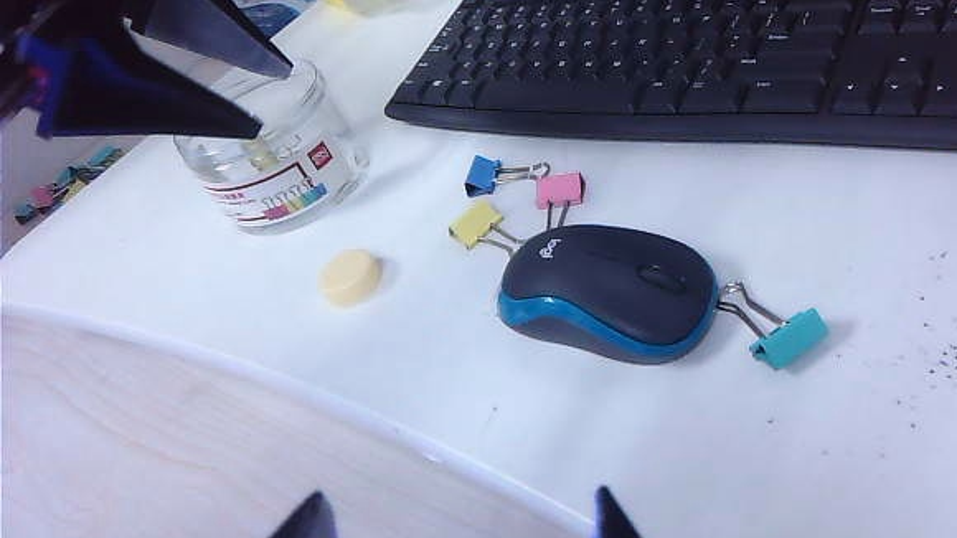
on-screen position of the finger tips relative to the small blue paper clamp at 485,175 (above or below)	below
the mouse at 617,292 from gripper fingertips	21 cm
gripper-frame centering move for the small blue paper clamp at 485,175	3 cm left / 13 cm down
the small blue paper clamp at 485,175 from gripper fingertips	35 cm
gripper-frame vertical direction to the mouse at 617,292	down
